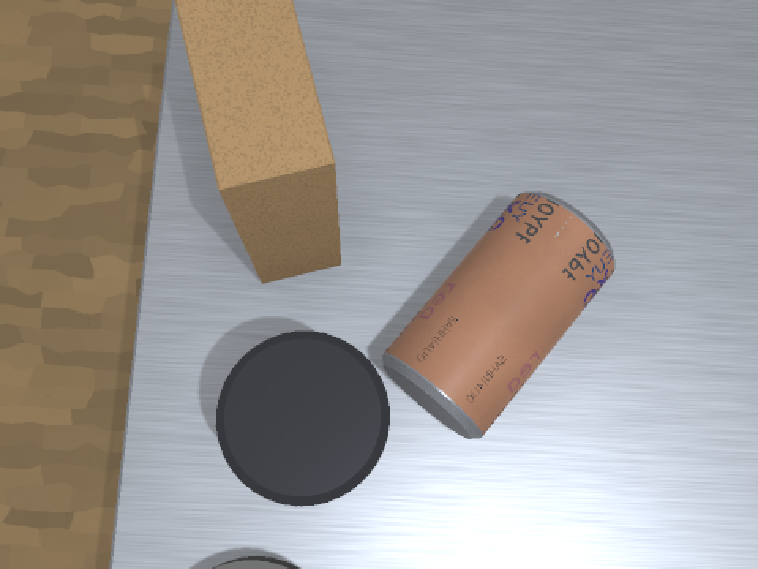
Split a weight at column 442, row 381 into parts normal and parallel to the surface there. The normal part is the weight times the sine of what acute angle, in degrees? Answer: 88
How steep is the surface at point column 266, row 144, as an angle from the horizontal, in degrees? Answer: 0
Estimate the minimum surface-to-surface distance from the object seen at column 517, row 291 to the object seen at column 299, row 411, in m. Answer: 0.011
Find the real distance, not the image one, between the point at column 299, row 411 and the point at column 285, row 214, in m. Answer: 0.086
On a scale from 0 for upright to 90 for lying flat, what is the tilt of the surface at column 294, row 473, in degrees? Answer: 90
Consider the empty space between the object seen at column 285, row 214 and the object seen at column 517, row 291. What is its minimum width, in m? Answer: 0.053
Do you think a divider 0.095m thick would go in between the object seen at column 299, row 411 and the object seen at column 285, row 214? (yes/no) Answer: no
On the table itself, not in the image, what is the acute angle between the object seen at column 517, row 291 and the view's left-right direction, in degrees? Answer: 50
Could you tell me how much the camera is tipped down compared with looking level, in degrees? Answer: 77
